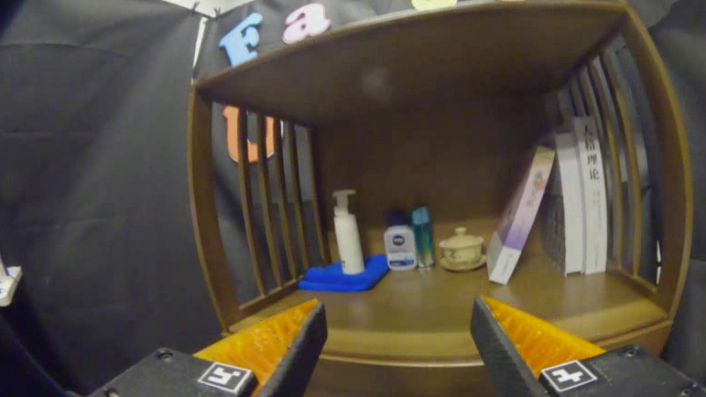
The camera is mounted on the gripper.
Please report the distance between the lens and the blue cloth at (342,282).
approximately 51.4 centimeters
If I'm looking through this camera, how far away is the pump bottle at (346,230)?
approximately 58.6 centimeters
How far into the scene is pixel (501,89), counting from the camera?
approximately 45.9 centimeters
